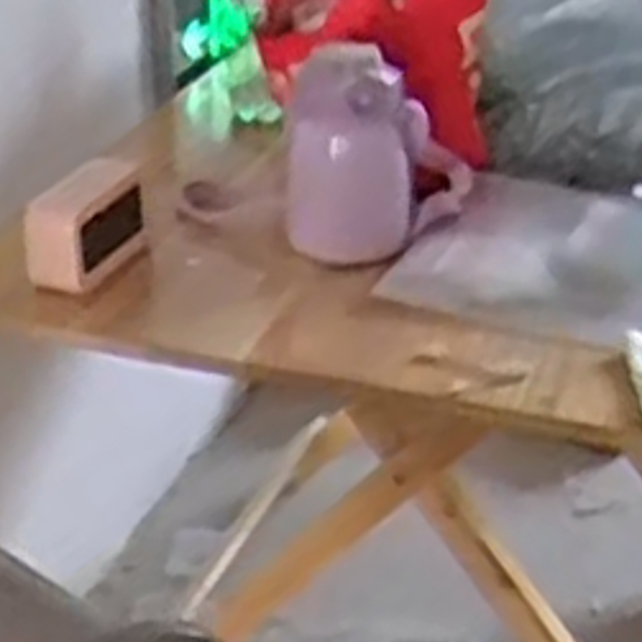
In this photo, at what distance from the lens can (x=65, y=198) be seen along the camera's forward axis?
1350 millimetres

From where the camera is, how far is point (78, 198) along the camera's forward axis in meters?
1.352

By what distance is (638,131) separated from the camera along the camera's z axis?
165.5 centimetres

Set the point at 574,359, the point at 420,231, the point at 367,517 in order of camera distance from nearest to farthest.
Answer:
the point at 574,359 → the point at 420,231 → the point at 367,517

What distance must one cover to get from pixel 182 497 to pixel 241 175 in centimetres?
57.4

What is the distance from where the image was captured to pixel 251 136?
176.6 centimetres

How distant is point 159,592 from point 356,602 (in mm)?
281

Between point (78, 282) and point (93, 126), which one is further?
point (93, 126)

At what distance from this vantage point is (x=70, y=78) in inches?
63.66

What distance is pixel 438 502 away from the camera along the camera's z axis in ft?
4.884

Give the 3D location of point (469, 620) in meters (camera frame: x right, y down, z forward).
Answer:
(0.157, 0.317, 1.692)

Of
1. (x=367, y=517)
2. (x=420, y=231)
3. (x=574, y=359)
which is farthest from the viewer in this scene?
(x=367, y=517)

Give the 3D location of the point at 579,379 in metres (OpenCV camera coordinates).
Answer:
(0.200, 0.046, 1.252)

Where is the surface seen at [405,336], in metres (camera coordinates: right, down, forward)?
(0.068, 0.013, 1.309)

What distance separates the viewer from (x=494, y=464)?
2.062 metres

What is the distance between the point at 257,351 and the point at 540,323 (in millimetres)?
242

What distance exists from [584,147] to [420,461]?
16.89 inches

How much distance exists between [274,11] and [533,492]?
754mm

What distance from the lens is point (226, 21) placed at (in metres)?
1.946

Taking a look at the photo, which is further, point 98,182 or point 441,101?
point 441,101

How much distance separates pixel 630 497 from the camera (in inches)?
77.96

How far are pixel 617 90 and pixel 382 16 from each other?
266mm

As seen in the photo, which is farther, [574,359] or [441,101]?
[441,101]
